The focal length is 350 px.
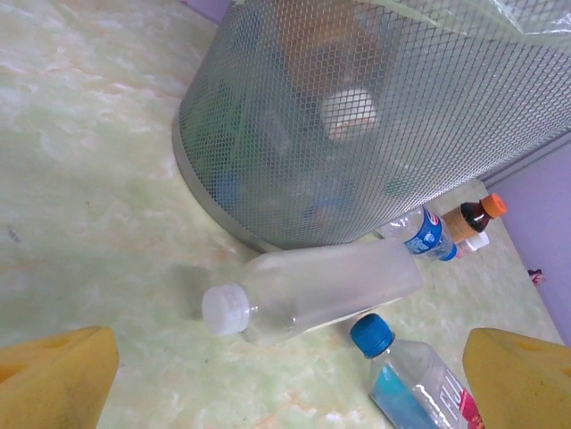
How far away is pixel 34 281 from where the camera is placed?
0.19 meters

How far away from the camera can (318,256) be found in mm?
266

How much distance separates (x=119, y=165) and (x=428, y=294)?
36.7 centimetres

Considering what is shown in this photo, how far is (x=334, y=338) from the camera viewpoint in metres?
0.30

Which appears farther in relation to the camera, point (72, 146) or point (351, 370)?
point (351, 370)

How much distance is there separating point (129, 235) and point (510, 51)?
0.24 meters

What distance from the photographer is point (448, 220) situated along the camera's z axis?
18.73 inches

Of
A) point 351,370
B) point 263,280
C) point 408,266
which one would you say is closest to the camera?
point 263,280

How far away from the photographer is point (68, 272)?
0.20 metres

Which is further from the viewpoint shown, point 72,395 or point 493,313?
point 493,313

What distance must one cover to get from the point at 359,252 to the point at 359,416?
0.13m

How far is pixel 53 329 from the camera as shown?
7.33 inches

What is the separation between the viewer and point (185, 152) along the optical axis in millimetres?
285

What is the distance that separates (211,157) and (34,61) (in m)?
0.15

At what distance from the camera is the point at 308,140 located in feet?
0.70

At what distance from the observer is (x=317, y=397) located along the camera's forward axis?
10.31 inches

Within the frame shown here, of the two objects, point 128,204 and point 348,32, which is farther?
point 128,204

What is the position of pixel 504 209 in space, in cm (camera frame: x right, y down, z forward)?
(28.2, -0.6, 44.8)

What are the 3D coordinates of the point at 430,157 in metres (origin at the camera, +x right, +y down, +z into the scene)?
(0.085, -0.033, 0.205)

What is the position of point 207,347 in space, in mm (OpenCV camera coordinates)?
(-52, 88, 232)

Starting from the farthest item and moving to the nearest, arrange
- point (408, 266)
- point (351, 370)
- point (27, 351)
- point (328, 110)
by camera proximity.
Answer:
point (408, 266) > point (351, 370) > point (328, 110) > point (27, 351)

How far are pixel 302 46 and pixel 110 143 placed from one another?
6.59 inches

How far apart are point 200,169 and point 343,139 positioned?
0.12m
